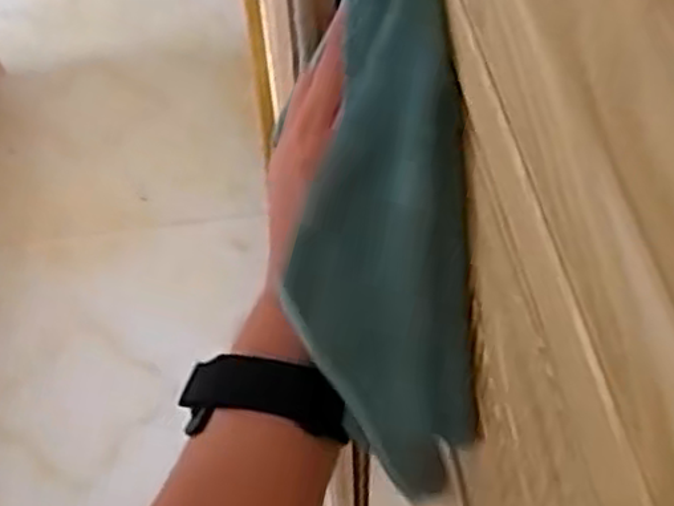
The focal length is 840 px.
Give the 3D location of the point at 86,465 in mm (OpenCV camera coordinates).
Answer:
(-456, 390, 1588)

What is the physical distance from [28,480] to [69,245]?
1.585 feet

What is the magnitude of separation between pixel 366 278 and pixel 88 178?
1636 mm

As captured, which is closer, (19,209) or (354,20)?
(354,20)

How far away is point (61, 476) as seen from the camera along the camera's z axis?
1.56m

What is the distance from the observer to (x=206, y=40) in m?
2.05

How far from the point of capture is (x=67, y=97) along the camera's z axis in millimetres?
1935

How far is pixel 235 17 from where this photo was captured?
2.07 meters

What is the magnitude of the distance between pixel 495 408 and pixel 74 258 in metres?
1.58

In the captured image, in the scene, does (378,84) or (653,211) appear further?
(378,84)

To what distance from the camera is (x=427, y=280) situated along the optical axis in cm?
32.3

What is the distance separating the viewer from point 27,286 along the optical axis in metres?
1.71

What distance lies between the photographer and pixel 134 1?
6.794 ft

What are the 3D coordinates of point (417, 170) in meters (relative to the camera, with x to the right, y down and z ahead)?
(0.029, -0.030, 0.305)

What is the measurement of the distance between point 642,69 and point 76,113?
1.91 meters

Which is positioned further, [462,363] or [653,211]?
[462,363]

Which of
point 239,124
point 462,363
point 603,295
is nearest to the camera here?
point 603,295

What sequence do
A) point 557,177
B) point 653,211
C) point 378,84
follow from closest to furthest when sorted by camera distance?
1. point 653,211
2. point 557,177
3. point 378,84

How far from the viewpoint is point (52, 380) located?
1.63 m

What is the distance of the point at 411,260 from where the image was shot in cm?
32.2

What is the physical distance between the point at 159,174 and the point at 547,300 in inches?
68.58

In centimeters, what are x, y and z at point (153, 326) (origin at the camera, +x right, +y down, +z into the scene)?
(-36.7, 14.7, 172.9)

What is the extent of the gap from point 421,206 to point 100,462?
1425 millimetres
